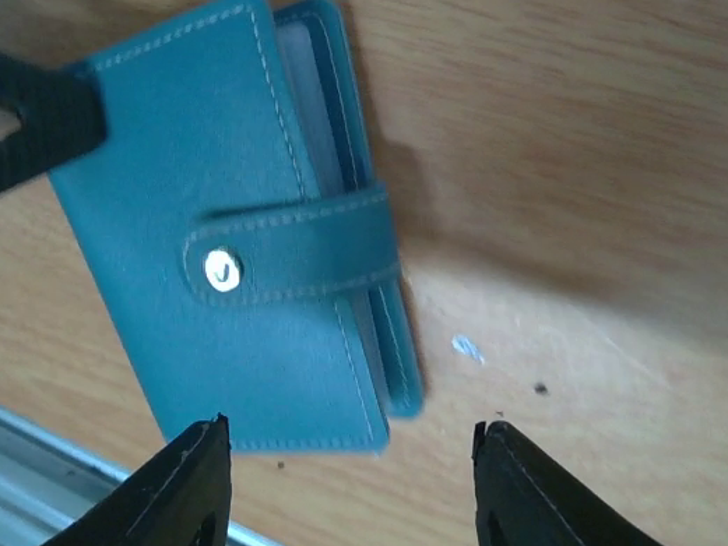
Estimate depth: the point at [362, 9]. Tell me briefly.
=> Depth: 117 mm.
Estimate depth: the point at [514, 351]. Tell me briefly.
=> Depth: 134 mm.
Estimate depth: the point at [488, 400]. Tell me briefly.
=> Depth: 141 mm.
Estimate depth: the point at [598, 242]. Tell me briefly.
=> Depth: 119 mm.
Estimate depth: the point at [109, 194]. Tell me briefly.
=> Depth: 128 mm.
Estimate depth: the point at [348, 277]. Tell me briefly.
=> Depth: 116 mm.
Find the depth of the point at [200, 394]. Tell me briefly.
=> Approximately 139 mm.
